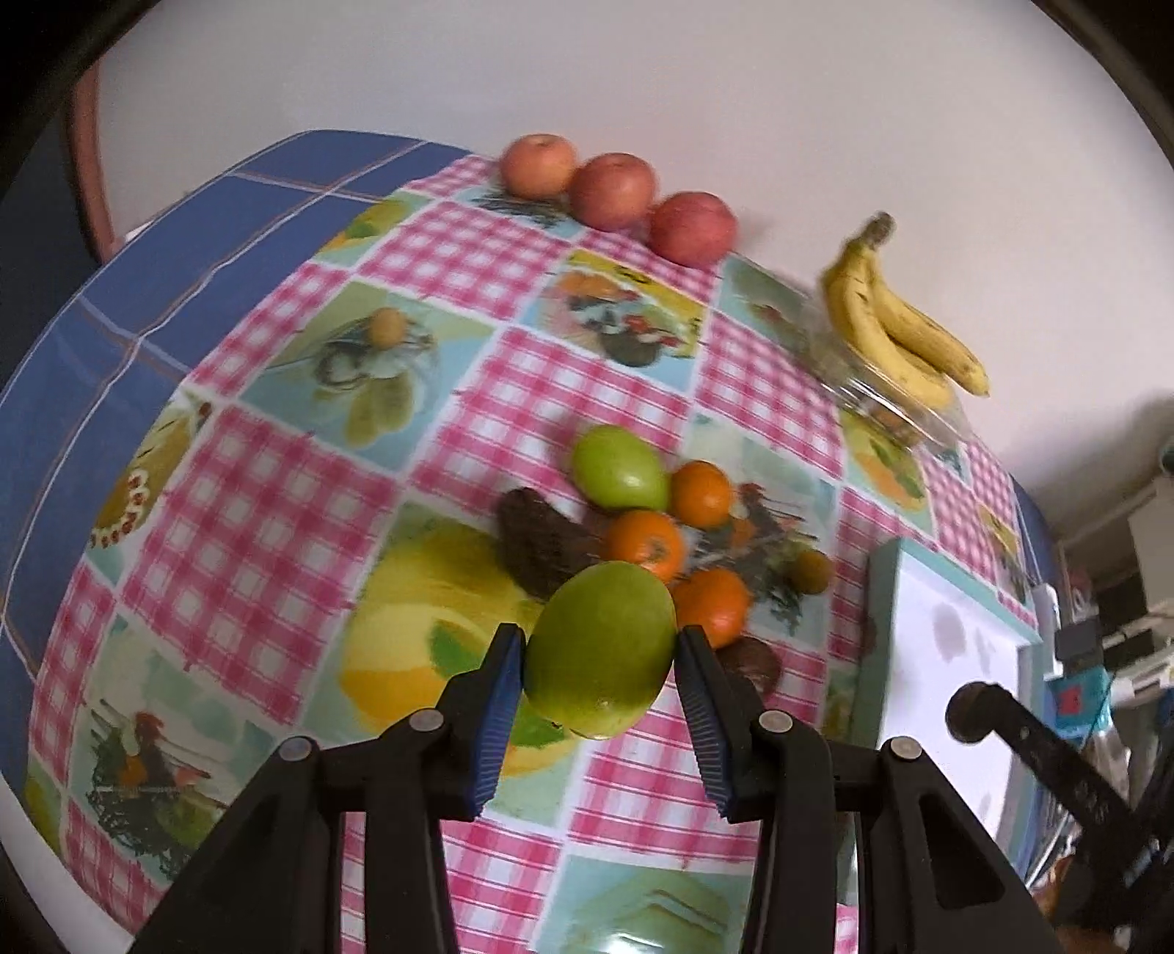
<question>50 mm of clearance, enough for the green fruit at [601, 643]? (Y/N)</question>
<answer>Y</answer>
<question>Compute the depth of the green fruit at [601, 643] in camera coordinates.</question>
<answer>~101 mm</answer>
